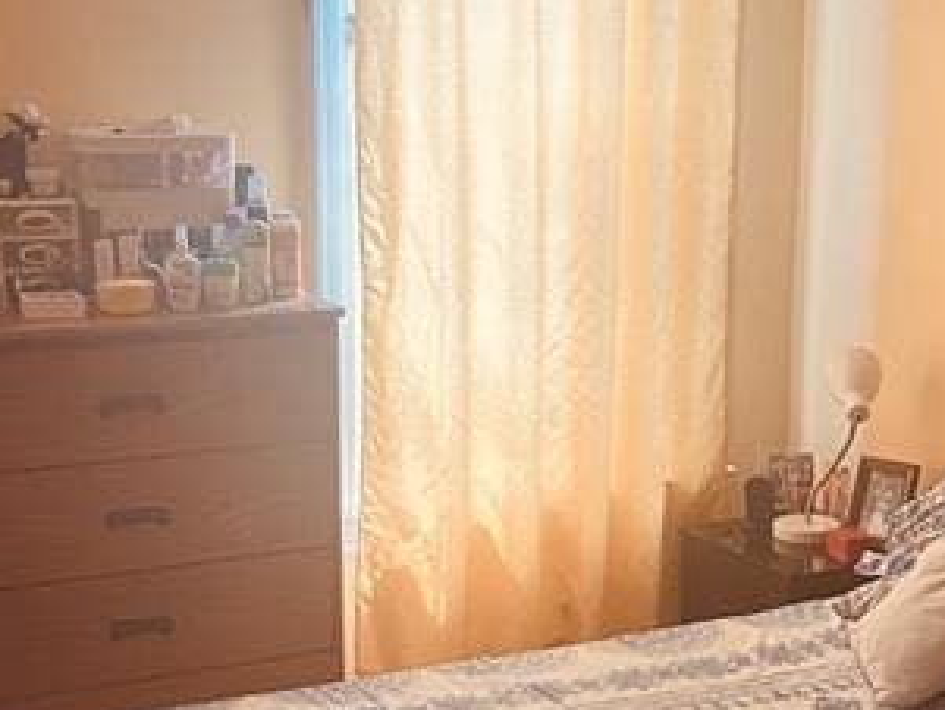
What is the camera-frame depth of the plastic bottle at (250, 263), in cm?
320.9
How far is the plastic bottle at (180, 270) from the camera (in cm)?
311.5
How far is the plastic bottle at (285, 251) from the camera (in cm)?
328.9
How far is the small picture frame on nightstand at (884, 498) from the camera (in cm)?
365.8
